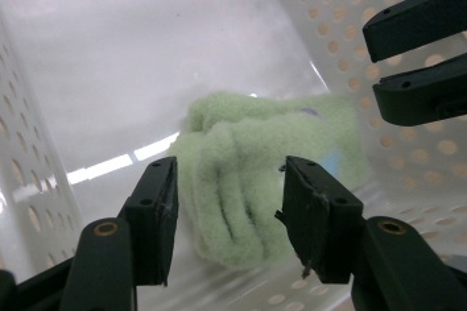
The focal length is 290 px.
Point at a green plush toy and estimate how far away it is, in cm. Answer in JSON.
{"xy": [246, 131], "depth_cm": 12.1}
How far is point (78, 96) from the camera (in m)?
0.165
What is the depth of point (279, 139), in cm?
12.5
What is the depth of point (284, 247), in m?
0.128
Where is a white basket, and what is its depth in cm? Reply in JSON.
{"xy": [77, 75], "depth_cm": 16.8}
